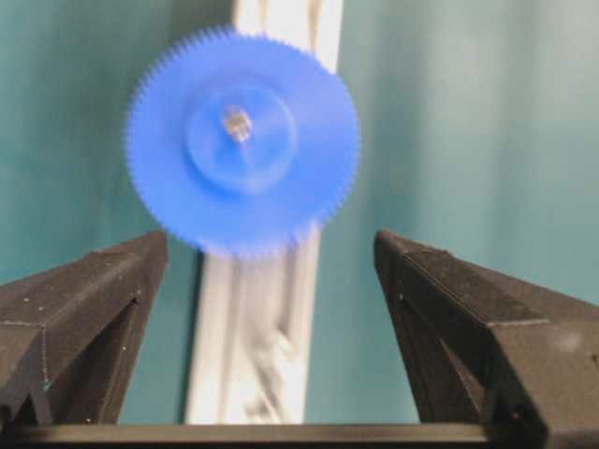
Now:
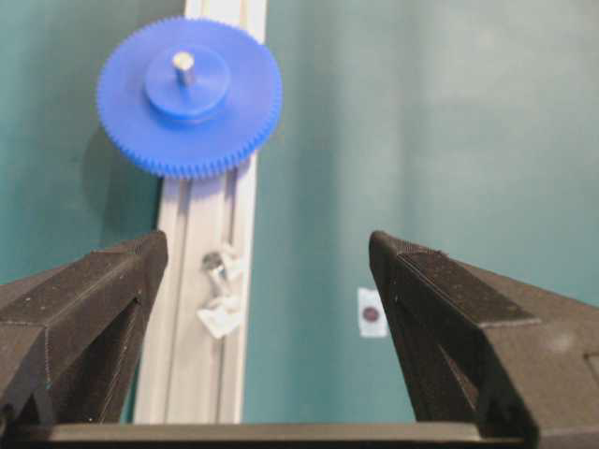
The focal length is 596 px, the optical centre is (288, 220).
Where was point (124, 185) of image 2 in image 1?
hidden
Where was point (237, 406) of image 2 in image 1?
out of view
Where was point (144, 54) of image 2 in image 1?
[183, 89]
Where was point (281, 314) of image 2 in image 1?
[342, 406]
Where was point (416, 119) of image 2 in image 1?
[524, 155]
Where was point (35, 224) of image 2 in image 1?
hidden
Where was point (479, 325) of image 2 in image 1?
on the gripper
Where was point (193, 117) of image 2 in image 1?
[247, 187]
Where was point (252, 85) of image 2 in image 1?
[323, 139]
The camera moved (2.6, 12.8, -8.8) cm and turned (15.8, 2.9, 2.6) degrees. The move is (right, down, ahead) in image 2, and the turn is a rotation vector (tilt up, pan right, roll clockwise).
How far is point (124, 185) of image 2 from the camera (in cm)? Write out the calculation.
Same point in image 1: hidden, so can't triangulate
Depth by eye: about 41.6 cm
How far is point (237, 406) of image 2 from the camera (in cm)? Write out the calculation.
Same point in image 1: out of view, so can't triangulate
Depth by eye: about 33.9 cm
